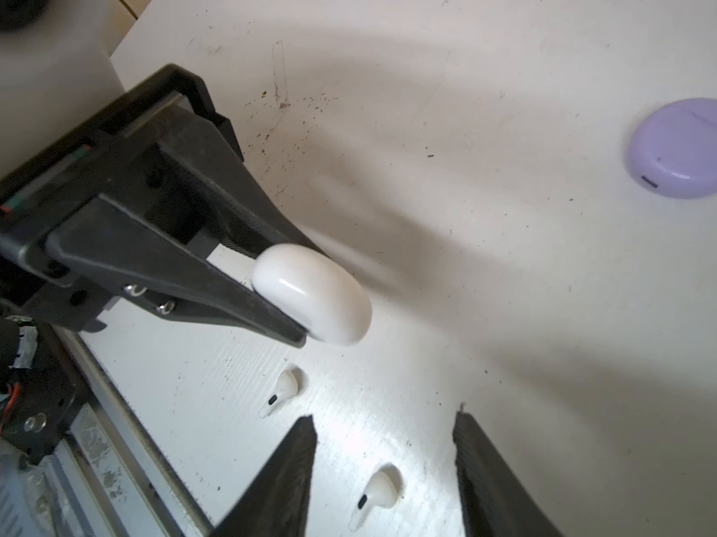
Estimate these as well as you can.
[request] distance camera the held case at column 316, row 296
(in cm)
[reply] 9.9 cm
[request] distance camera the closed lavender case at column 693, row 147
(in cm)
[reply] 15.1 cm
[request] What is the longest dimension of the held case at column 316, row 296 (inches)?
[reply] 1.7 in
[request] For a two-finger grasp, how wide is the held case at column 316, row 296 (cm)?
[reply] 2.3 cm
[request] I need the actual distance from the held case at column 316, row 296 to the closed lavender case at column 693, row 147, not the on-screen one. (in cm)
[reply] 19.6 cm
